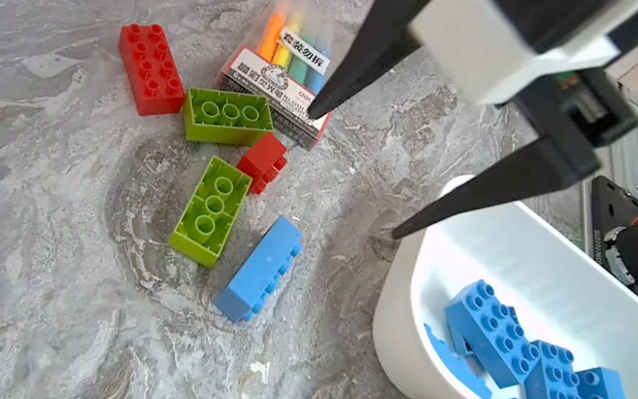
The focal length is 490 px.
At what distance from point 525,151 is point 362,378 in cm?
19.2

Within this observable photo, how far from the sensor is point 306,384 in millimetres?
315

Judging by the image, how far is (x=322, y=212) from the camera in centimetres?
38.5

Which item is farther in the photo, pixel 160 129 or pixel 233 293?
pixel 160 129

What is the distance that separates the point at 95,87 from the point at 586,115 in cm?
29.9

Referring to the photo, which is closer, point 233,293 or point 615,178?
point 233,293

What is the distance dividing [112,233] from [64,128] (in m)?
0.078

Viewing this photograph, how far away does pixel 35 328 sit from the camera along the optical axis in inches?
9.85

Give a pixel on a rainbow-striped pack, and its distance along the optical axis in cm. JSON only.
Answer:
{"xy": [286, 66], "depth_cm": 41.7}

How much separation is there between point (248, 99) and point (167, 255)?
0.433ft

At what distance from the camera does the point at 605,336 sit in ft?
1.432

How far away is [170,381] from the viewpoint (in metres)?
0.274

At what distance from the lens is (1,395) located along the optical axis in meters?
0.230

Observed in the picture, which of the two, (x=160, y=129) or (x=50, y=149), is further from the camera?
(x=160, y=129)

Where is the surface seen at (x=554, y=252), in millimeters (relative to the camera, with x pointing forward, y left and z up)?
(408, -180, -39)

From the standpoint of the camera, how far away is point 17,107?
299mm

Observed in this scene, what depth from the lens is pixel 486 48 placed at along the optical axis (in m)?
0.138

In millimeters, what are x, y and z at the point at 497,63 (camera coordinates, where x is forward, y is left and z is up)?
(138, -47, 34)
